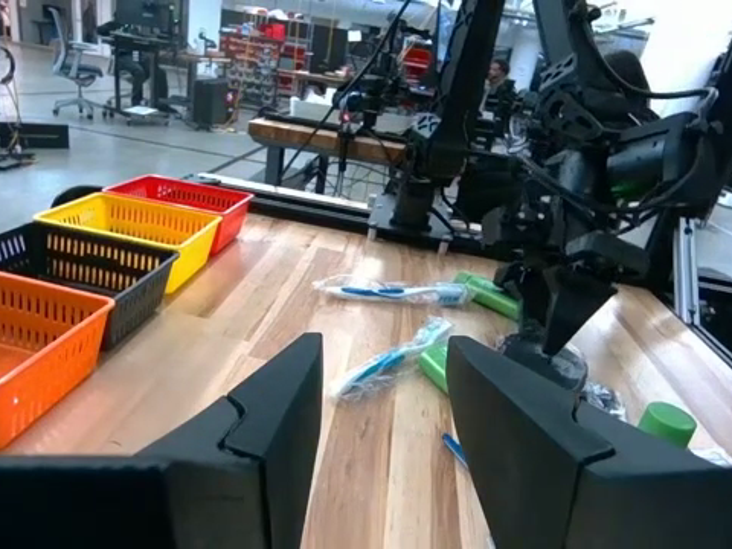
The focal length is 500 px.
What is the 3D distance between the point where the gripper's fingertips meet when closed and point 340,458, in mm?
238

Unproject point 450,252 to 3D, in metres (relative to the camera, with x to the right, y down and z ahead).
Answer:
(0.128, -0.033, 0.760)

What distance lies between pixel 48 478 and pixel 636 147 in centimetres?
48.5

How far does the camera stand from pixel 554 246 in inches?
17.95

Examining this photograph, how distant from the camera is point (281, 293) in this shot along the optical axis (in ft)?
1.739

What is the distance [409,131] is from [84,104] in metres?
4.543

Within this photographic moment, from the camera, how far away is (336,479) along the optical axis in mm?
305

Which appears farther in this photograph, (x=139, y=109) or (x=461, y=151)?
(x=139, y=109)

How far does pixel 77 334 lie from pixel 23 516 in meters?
0.321

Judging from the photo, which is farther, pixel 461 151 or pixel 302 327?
pixel 461 151

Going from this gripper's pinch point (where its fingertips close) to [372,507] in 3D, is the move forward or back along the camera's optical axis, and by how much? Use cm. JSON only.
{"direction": "forward", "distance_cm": 18.2}

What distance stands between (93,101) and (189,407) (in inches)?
192.47

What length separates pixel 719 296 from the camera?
752mm

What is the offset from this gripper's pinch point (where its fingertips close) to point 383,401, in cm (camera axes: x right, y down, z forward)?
(0.8, 7.9, 27.7)

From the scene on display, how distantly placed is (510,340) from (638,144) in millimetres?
203

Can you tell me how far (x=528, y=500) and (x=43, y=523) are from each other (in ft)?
0.204

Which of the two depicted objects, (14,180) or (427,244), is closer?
(427,244)

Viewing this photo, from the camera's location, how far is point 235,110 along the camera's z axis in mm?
4055

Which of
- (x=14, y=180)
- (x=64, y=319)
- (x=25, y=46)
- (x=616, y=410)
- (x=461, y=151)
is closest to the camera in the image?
(x=64, y=319)

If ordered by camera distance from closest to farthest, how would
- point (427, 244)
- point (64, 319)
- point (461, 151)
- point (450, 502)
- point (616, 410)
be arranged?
point (450, 502), point (64, 319), point (616, 410), point (461, 151), point (427, 244)

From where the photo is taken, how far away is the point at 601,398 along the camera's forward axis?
43.1cm

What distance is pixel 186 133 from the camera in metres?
4.414

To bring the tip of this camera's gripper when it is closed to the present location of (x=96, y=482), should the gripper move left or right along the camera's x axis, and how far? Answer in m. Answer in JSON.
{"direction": "left", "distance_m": 0.024}

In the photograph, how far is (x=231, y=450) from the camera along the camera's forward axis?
59 millimetres

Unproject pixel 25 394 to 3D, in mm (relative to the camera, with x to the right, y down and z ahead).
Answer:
(-200, 70, 277)

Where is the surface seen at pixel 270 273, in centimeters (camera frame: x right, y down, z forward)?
(-11.1, -0.1, 57.3)

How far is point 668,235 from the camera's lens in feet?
2.425
